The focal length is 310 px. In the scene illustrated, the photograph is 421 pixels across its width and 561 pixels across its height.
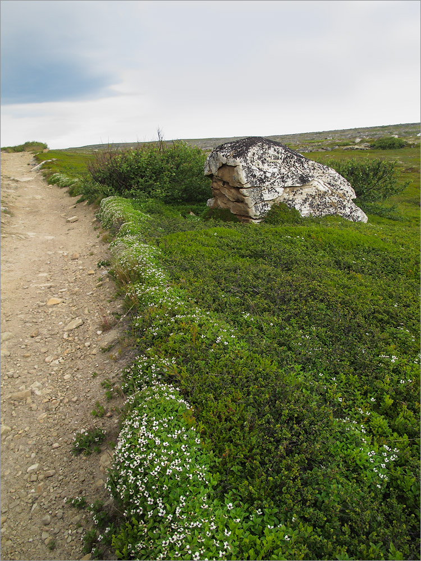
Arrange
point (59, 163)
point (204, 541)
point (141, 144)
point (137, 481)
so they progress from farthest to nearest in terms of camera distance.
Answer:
1. point (59, 163)
2. point (141, 144)
3. point (137, 481)
4. point (204, 541)

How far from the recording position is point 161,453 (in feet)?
14.9

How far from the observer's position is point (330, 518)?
4227 mm

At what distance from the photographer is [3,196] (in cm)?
2280

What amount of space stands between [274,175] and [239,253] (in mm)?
6829

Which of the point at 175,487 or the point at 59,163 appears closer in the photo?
the point at 175,487

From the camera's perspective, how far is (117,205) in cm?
1614

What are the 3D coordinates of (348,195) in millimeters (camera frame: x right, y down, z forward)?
(8095, -4975, 18266)

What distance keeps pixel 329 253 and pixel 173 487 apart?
10.1 meters

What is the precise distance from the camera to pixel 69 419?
641cm

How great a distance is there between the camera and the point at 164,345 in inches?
264

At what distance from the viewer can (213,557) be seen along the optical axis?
357 centimetres

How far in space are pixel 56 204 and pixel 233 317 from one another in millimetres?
20194

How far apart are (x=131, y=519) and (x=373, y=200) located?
23681mm

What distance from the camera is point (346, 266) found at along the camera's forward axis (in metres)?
11.2

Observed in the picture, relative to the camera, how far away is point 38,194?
83.8 ft

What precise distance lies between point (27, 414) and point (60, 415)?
2.41 feet

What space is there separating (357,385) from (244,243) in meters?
7.22

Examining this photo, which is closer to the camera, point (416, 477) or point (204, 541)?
point (204, 541)

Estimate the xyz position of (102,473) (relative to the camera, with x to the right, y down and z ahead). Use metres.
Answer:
(-1.85, 3.30, 5.34)

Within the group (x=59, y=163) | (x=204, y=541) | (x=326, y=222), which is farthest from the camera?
(x=59, y=163)

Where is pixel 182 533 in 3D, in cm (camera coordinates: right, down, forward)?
(-33, 303, 374)

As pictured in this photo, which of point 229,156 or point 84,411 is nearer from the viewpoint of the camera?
point 84,411
